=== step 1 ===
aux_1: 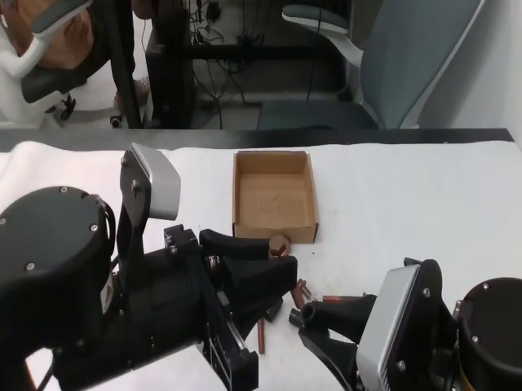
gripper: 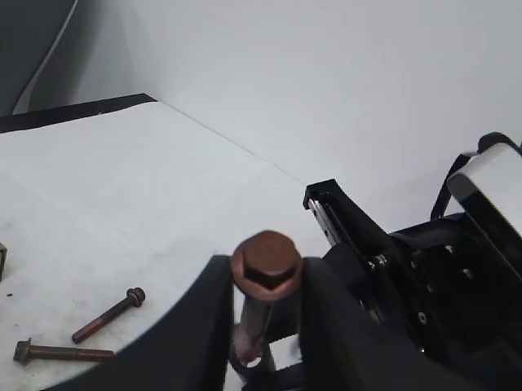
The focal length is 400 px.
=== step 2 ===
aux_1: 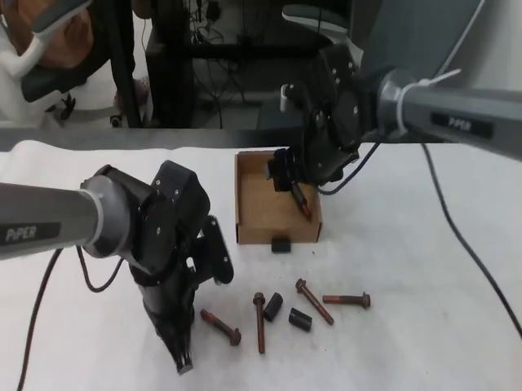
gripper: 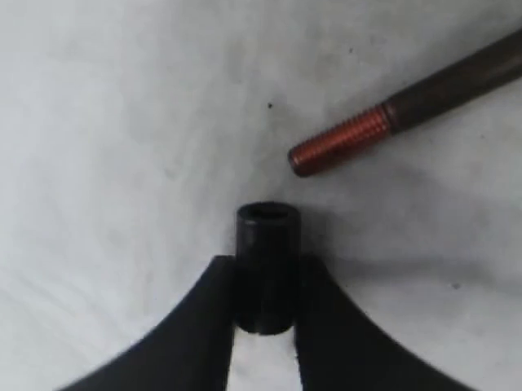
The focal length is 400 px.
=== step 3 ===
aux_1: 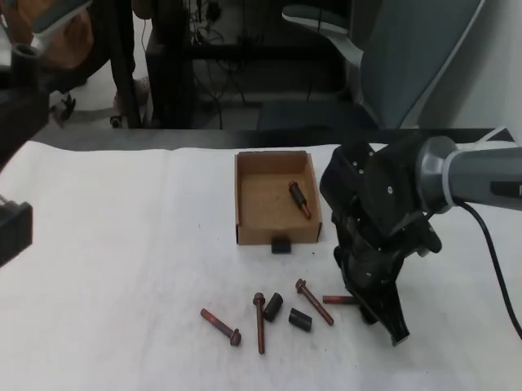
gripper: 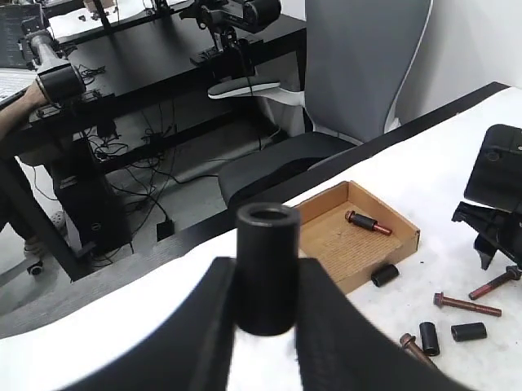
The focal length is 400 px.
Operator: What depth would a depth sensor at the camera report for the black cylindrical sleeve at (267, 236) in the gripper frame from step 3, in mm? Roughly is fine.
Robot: 105
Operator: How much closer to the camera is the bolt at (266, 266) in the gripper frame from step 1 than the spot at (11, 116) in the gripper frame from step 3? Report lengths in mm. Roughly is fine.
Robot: 1073
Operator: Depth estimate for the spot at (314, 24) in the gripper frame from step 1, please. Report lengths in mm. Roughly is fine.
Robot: 664
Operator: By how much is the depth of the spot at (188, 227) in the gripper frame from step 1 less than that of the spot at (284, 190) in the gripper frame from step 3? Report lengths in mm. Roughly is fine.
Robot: 211
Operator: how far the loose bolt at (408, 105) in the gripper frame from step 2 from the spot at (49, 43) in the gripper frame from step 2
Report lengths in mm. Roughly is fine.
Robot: 113
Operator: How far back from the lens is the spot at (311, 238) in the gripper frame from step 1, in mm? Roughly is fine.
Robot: 607
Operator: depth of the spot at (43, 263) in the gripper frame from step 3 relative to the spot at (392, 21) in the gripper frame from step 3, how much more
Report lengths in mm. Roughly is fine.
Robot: 766
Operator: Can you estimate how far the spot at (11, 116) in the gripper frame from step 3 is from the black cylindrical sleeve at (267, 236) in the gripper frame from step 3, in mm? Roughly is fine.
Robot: 1309
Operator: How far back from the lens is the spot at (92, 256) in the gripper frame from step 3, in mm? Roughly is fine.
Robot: 1701
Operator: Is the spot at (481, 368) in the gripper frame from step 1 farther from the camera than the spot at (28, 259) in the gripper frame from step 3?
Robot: No
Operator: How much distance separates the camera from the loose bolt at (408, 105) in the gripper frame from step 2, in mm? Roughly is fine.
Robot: 102
